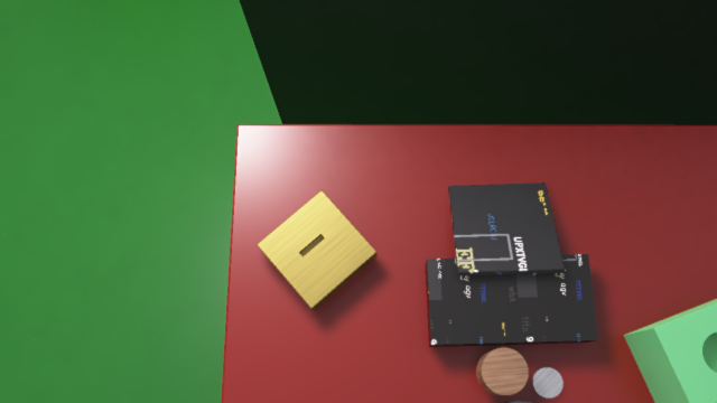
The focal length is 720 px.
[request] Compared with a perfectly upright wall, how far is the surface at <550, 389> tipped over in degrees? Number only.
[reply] 90
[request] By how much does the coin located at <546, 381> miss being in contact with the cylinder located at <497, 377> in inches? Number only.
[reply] 0.3
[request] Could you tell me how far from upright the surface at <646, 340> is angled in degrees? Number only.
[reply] 0
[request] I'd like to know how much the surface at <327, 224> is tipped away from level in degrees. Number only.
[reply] 0
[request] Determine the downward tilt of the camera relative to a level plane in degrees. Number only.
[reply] 75
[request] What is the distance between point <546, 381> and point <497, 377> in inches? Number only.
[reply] 1.8
